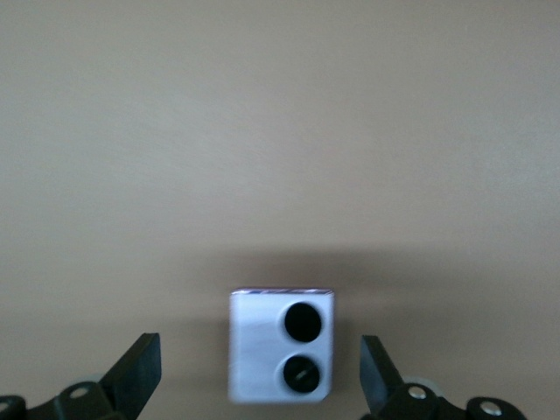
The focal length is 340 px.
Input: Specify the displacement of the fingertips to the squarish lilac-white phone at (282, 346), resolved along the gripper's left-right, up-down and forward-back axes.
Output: right 1.0 cm, down 3.7 cm, forward 7.1 cm
